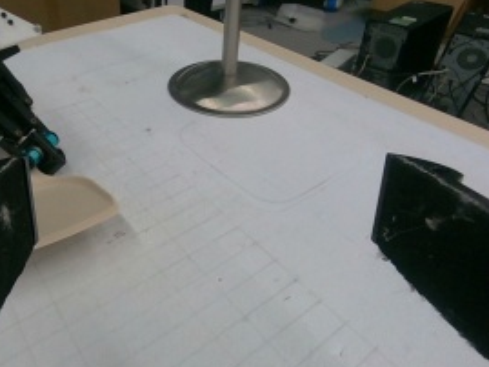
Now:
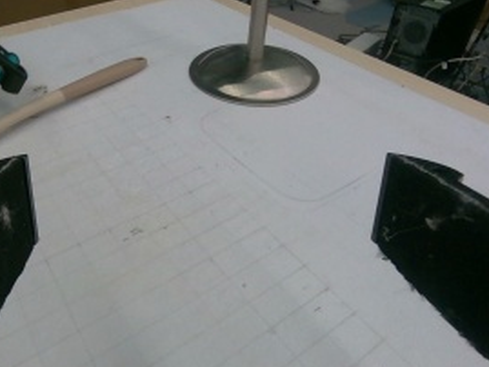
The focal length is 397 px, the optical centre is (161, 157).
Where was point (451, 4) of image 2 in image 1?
[418, 21]
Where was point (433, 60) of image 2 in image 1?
[404, 74]
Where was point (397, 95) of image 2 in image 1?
[361, 105]
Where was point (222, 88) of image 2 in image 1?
[199, 101]
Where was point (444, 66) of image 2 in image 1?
[414, 79]
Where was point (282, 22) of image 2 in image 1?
[258, 40]
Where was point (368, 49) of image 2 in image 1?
[342, 65]
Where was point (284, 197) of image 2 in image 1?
[257, 199]
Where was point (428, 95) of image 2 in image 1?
[389, 104]
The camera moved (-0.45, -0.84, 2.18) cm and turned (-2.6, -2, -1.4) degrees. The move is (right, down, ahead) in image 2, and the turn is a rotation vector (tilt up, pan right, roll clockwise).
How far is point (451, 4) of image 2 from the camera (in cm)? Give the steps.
Match in image 1: (418, 21)
Lens distortion: small
With the camera's turn undone = (418, 21) rotated by (2.6, 2, 1.4) degrees = (446, 4)
Parallax in x = 446 - 451 = -5 px, too small to triangulate
Depth ≈ 144.5 cm
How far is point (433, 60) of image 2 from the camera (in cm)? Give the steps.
Match in image 1: (404, 74)
Lens distortion: small
With the camera's turn undone = (404, 74) rotated by (2.6, 2, 1.4) degrees = (428, 59)
Parallax in x = 428 - 433 = -5 px, too small to triangulate
Depth ≈ 155.1 cm
